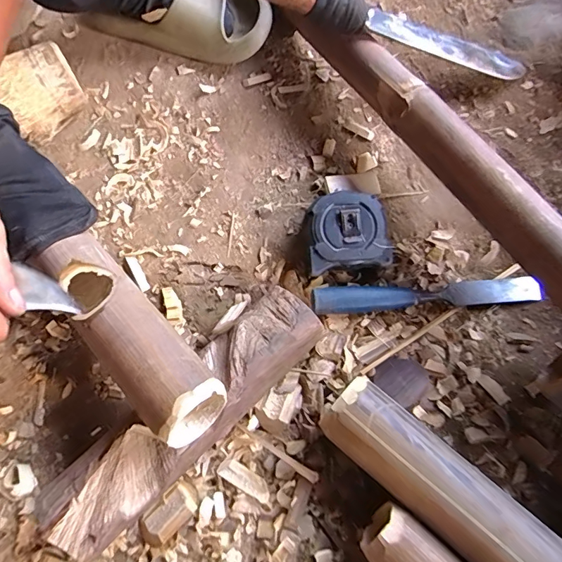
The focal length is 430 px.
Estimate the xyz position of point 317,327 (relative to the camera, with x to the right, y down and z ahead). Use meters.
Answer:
(0.033, 0.041, 0.377)

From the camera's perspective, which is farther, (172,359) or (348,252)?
(348,252)

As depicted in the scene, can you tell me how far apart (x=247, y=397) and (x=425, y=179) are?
0.302 m

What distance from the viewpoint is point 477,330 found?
42.7cm

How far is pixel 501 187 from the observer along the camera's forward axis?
0.361 meters

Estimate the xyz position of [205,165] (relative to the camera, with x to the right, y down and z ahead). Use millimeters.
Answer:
(-84, -129, 481)

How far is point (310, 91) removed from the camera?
0.508 metres

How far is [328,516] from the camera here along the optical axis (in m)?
0.375

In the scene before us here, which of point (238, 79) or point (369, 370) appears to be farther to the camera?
point (238, 79)

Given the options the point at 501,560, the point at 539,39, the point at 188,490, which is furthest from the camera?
the point at 539,39

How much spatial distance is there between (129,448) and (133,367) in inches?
3.17

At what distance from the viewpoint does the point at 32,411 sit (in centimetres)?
40.2

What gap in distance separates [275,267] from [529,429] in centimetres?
28.1

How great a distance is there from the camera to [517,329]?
42.5 cm

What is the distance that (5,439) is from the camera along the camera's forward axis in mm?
396

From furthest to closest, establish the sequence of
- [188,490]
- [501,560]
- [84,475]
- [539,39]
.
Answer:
[539,39], [188,490], [84,475], [501,560]

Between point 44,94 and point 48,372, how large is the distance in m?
0.289

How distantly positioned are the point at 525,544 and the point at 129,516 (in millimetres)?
302

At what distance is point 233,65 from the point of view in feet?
1.709

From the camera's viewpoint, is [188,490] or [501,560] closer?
[501,560]

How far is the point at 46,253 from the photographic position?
37.7cm

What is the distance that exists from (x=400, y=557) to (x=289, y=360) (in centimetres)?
16.8

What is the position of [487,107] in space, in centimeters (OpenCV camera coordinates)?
(23.9, -20.1, 49.5)
